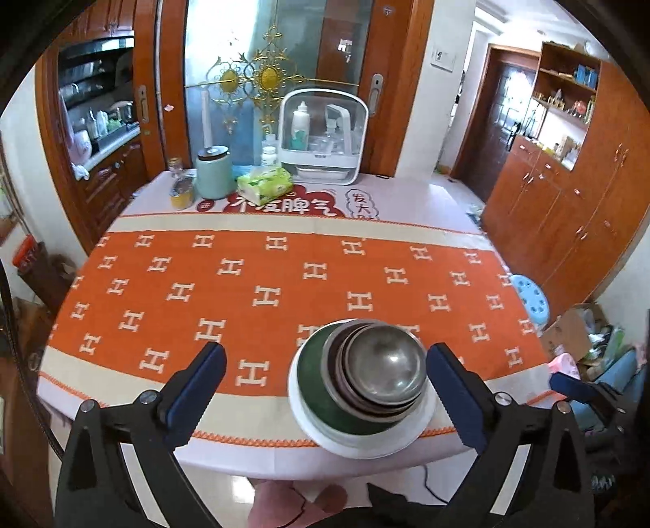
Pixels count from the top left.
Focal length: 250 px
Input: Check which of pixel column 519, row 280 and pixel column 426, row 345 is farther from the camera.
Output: pixel column 519, row 280
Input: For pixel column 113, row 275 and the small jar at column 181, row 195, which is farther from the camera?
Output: the small jar at column 181, row 195
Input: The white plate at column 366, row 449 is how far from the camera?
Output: ~277 millimeters
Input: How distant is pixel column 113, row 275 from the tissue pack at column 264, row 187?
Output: ~445 millimeters
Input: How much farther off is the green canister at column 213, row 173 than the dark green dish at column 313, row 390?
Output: ~296 millimeters
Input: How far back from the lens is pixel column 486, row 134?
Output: ~2332 millimeters
